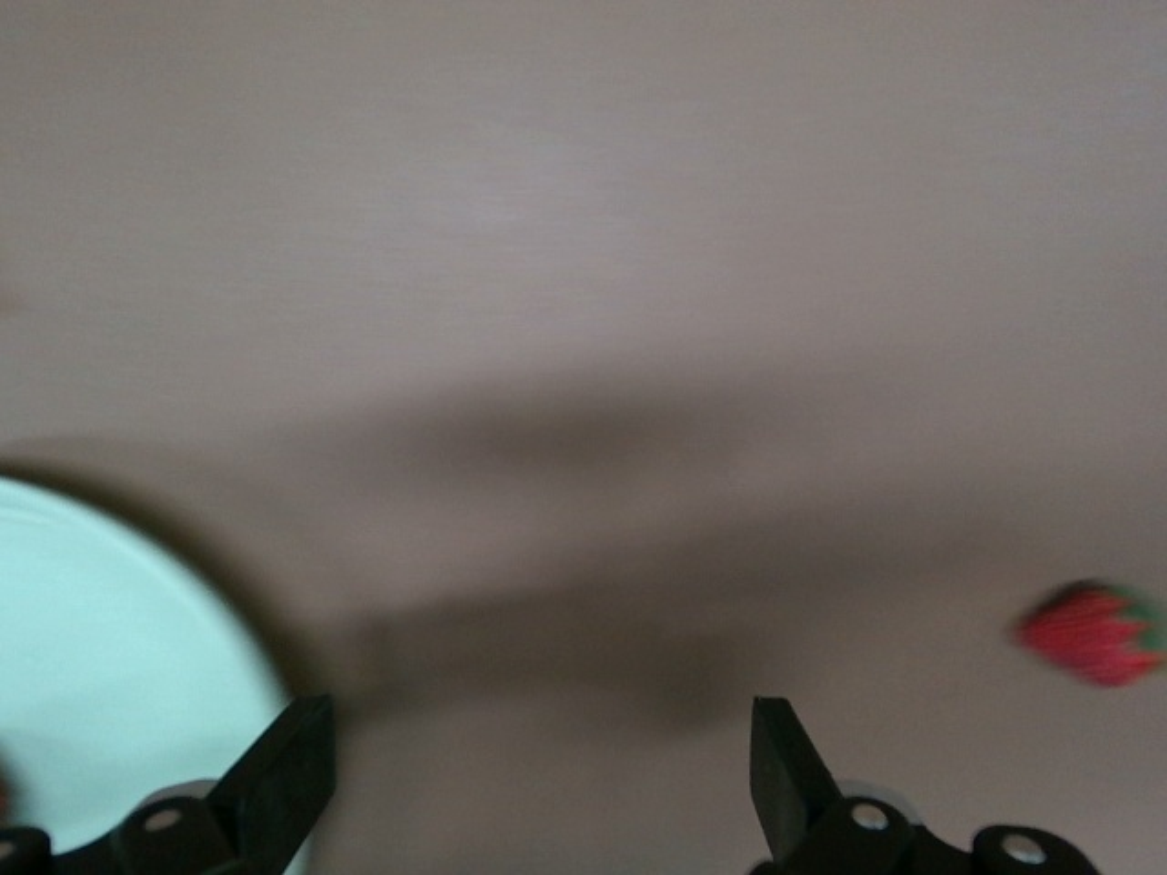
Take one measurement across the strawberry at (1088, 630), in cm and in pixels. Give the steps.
Physical span ≈ 3.3 cm
Endpoints: (1088, 580), (1088, 682)
Apparent span = 682 - 580 = 102 px
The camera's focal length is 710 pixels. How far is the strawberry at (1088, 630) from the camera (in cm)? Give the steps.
Distance from the camera = focal length · physical span / apparent span = 710 · 3.3 / 102 = 23.0 cm
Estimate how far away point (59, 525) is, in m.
0.195
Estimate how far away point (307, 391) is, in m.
0.207
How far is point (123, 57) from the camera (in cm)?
19.0
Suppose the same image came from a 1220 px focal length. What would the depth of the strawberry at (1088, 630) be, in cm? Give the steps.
Distance from the camera = focal length · physical span / apparent span = 1220 · 3.3 / 102 = 39.5 cm
